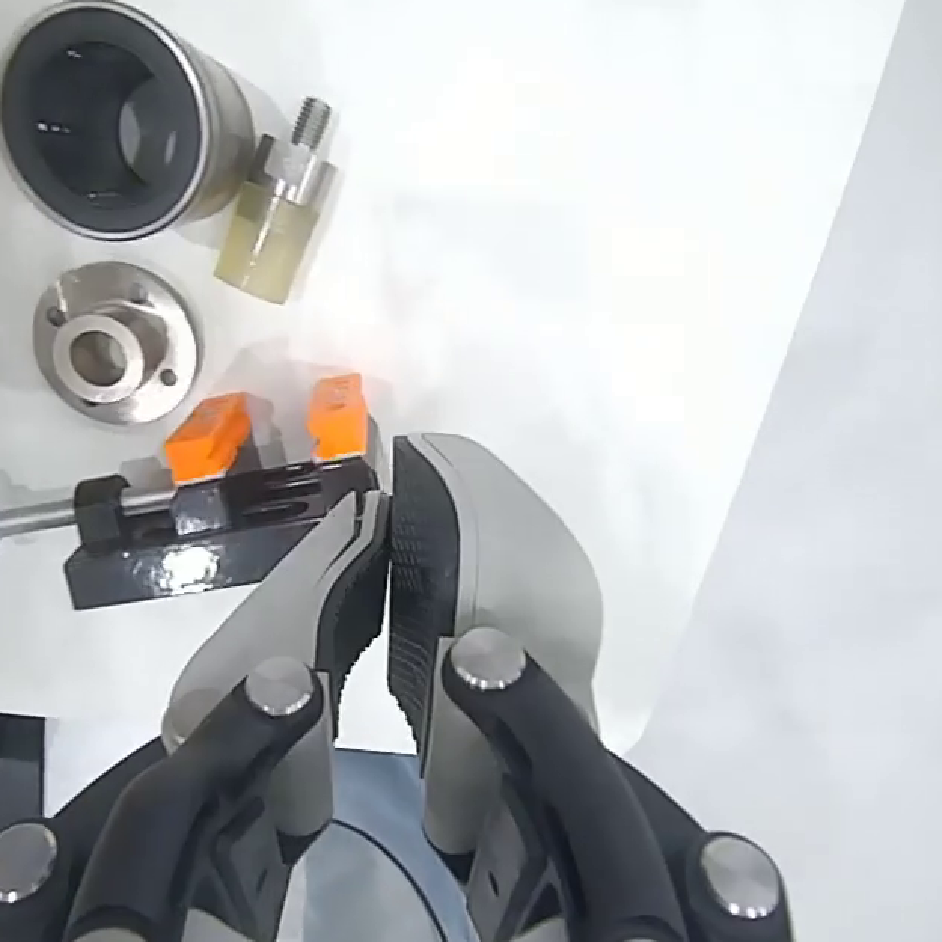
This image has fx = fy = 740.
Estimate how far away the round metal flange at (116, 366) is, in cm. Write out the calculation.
Actual size ~ 5.8 cm
Endpoints: (116, 263), (116, 425)
Size in the image = 425 - 263 = 162 px
Depth = focal length * actual size / size in the image = 740 * 5.8 / 162 = 26.5 cm
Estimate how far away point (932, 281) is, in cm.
85.3
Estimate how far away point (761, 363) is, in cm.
26.9
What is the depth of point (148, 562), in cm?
24.7
